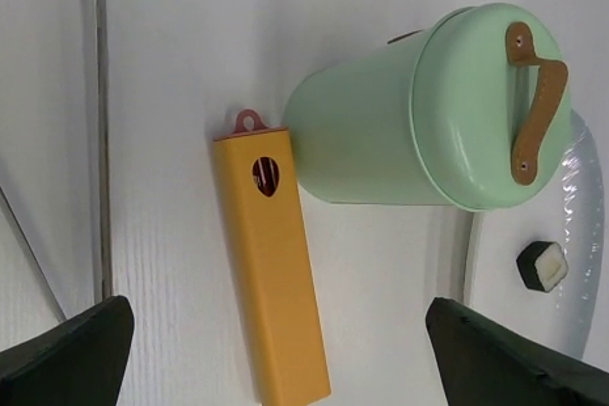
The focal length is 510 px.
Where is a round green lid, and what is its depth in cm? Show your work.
Location: (473, 106)
Endpoints: (478, 7), (503, 206)
Size in the image = sqrt((503 - 478)^2 + (206 - 7)^2) = 201 px
Real size ≈ 10.1 cm
Depth = focal length * real size / size in the image = 510 * 10.1 / 201 = 25.6 cm
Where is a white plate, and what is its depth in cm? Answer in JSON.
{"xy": [566, 214], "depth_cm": 53.4}
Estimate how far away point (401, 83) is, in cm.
27.3
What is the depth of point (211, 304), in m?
0.36
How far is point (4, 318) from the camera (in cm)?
29.7
